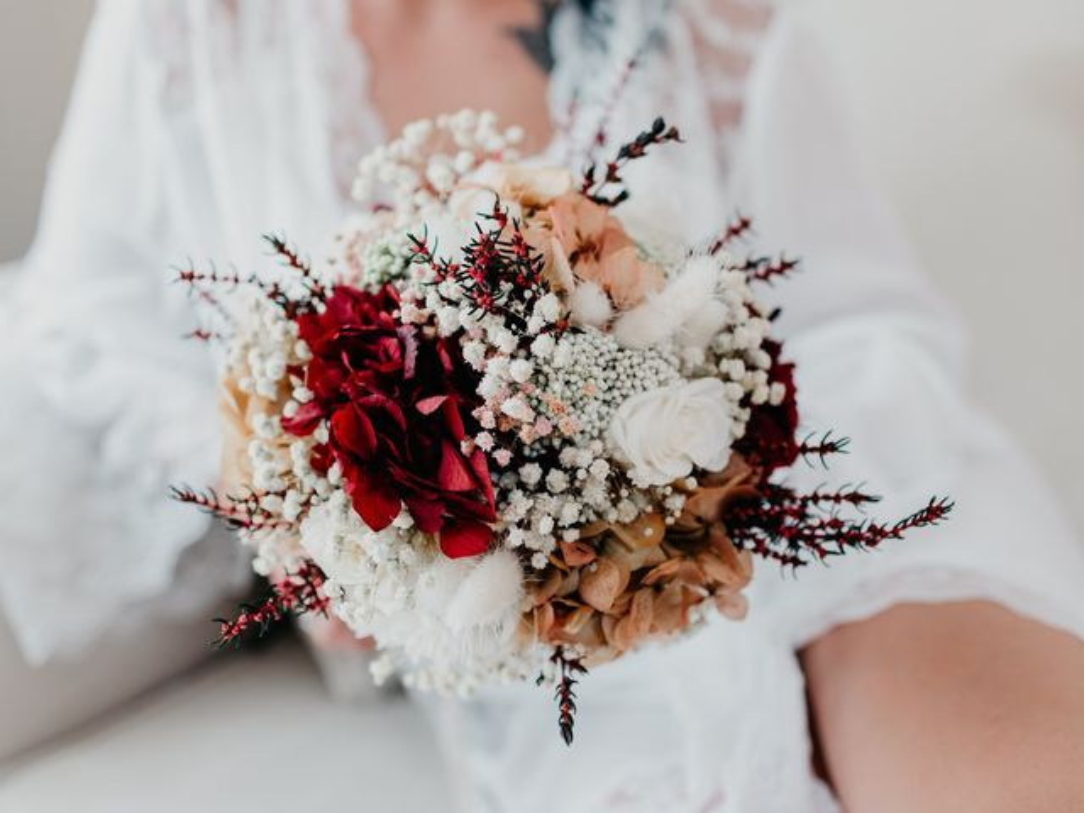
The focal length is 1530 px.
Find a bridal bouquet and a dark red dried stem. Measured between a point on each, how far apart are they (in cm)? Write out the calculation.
Bridal bouquet: pixel (515, 424), depth ≈ 53.7 cm
Dark red dried stem: pixel (229, 508), depth ≈ 57.5 cm
Gap in the image plane ≈ 11.3 cm
Depth gap = 57.5 - 53.7 = 3.8 cm
Straight-line distance = sqrt(gap in the image plane^2 + depth gap^2) = sqrt(11.3^2 + 3.8^2) = 11.9 cm
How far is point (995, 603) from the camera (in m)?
0.757
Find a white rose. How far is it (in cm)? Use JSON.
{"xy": [673, 431], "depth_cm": 53.5}
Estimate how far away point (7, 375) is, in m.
0.825
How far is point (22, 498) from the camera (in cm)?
80.7
